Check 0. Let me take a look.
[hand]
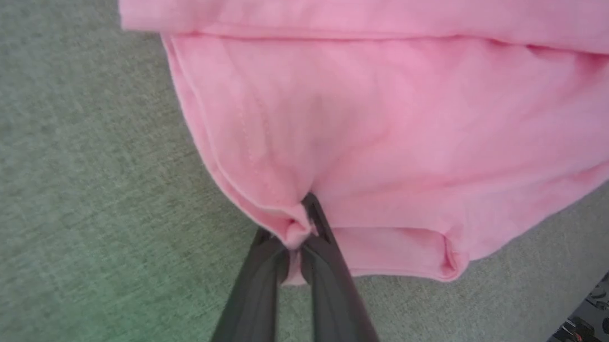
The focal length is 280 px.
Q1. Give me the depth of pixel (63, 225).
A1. approx. 9.3 centimeters

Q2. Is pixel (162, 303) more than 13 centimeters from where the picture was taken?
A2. no

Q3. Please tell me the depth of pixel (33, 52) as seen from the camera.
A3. approx. 9.7 centimeters

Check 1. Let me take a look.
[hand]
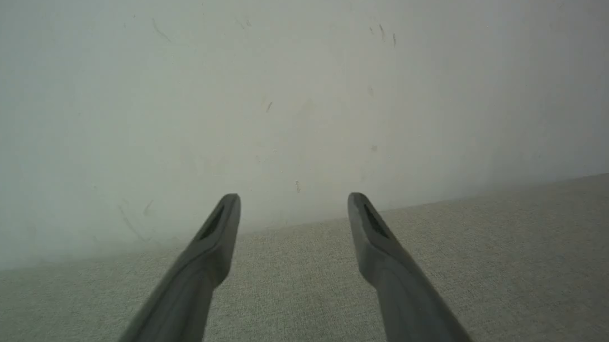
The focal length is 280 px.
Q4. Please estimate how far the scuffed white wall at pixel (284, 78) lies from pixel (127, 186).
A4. approx. 27.4 centimeters

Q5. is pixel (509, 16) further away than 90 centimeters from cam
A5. no

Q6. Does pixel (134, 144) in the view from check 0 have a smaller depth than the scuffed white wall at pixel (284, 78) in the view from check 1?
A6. yes

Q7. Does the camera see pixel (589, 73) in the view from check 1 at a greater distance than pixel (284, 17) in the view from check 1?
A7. yes

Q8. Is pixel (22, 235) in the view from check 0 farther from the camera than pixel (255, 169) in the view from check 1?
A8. no

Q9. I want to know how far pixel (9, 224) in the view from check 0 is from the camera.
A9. approx. 9.0 centimeters

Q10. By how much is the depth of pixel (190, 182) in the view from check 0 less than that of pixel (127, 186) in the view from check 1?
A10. 29.3 centimeters

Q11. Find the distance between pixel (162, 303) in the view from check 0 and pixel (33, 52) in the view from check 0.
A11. approx. 10.6 centimeters

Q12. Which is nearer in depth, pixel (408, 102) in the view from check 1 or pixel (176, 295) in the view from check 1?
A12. pixel (176, 295) in the view from check 1

